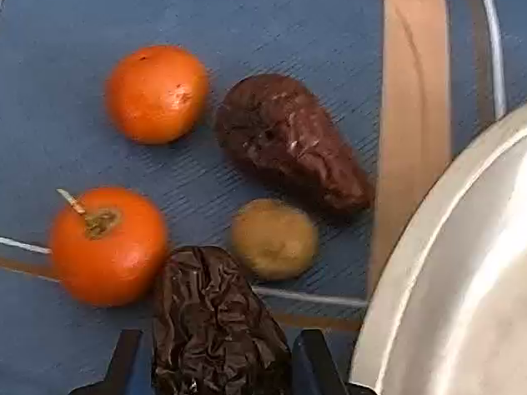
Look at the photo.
Prompt: Can you confirm whether the small brown fruit at [273, 239] is wider than 4 centimetres?
Response: no

Prompt: Hey, how would you shift the small brown fruit at [273, 239] so it ends up where the dark wrinkled date at [221, 368] is? Use the camera's left/right, up/down and forward/back. (Unit: centimeters)
Response: left by 1 centimetre, down by 3 centimetres and back by 2 centimetres

